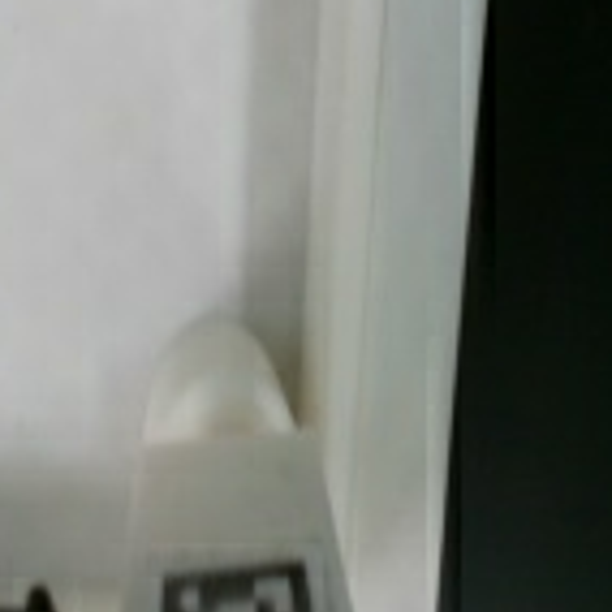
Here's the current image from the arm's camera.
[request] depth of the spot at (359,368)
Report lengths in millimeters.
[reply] 135 mm from the camera.
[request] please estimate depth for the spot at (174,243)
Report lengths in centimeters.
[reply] Looks like 15.0 cm.
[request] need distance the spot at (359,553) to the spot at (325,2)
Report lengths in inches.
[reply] Looks like 2.7 in.
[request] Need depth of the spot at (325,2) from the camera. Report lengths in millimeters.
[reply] Its depth is about 150 mm.
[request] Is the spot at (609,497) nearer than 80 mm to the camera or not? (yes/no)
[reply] no
